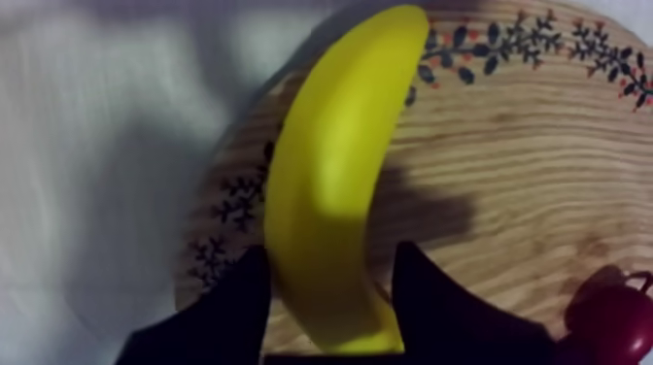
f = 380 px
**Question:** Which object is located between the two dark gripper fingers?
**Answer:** The yellow banana is between the two gripper fingers.

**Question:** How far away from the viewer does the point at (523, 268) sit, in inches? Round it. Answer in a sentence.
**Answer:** In this image, the depth of the point at (523, 268) is roughly 7 inches.

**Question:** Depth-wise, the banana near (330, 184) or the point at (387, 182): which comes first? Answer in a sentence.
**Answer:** Between the banana near (330, 184) and the point at (387, 182), the one more in the foreground is the banana near (330, 184).

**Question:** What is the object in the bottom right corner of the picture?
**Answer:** A dark red, round fruit-like object with a stem

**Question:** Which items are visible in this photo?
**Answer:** Banana, decorated wooden board, dark red fruit-like object, whitish surface, dark gripper fingers

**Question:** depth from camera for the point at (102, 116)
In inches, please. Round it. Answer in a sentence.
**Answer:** From the viewpoint of this photo, the point at (102, 116) is 6 inches away.

